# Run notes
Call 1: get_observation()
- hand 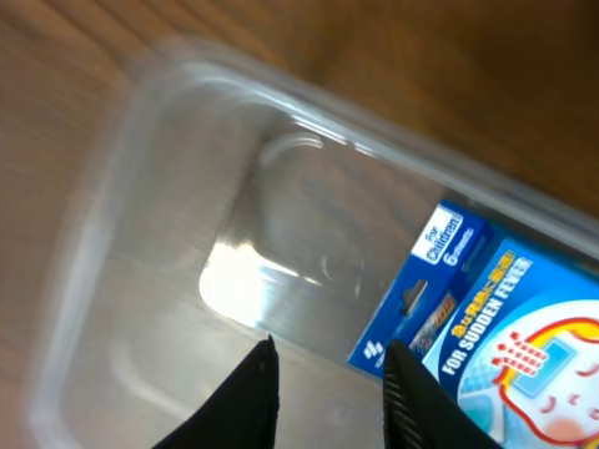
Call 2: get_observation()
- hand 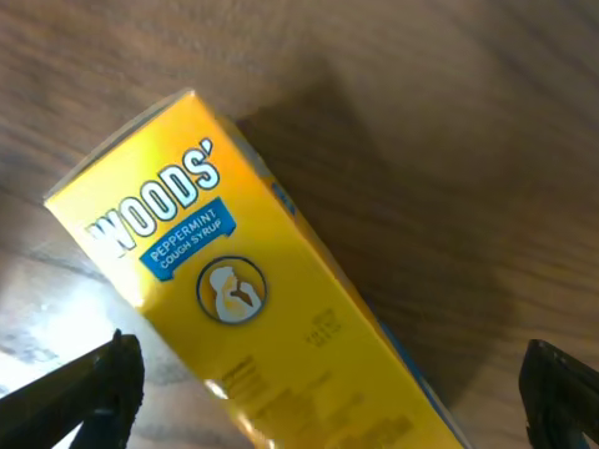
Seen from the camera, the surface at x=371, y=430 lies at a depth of 97 mm.
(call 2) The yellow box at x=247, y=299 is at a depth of 92 mm.
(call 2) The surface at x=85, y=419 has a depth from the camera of 79 mm.
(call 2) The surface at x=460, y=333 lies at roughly 156 mm from the camera.
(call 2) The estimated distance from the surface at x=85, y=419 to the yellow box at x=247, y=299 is 37 mm.
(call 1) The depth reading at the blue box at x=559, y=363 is 157 mm.
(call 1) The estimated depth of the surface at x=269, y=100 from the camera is 194 mm.
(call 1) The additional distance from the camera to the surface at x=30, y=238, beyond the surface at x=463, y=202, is 42 mm.
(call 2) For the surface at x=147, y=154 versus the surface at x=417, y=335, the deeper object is the surface at x=417, y=335.
